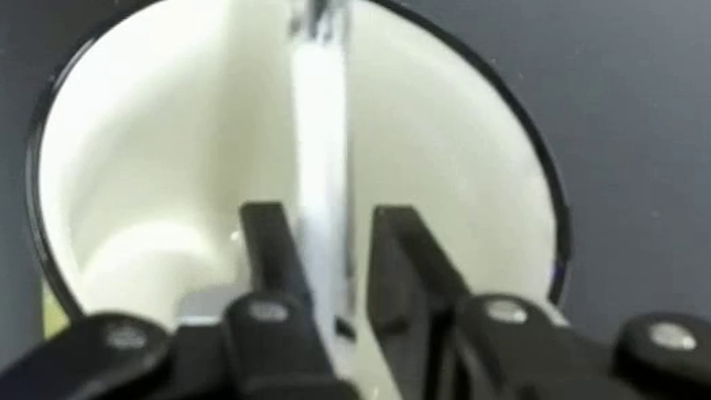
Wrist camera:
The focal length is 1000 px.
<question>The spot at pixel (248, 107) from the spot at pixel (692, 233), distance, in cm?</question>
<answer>About 16.4 centimeters apart.</answer>
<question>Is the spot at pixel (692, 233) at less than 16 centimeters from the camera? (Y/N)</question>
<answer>N.</answer>
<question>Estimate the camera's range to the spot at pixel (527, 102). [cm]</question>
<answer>Close to 31.5 centimeters.</answer>
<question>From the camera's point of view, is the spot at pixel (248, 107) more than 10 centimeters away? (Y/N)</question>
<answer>Y.</answer>
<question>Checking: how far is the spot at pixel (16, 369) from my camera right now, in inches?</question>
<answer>Roughly 4.3 inches from the viewpoint.</answer>
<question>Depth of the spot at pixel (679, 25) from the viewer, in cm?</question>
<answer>Somewhere near 35.0 centimeters.</answer>
